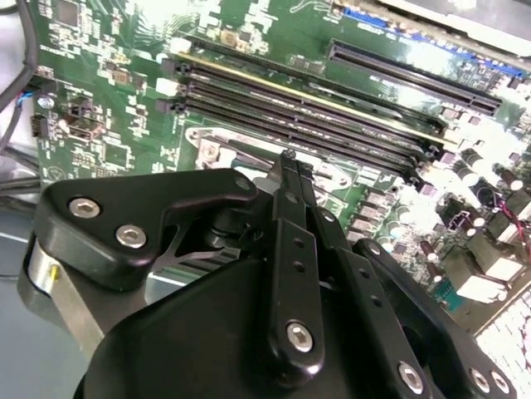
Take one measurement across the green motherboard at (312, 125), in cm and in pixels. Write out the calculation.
True span ≈ 24.7 cm
Endpoints: (40, 41), (469, 174)
Span in the image = √((469 - 40)² + (174 - 41)²) = 449 px
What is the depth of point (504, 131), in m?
0.178
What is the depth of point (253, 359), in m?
0.062
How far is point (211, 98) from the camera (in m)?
0.180
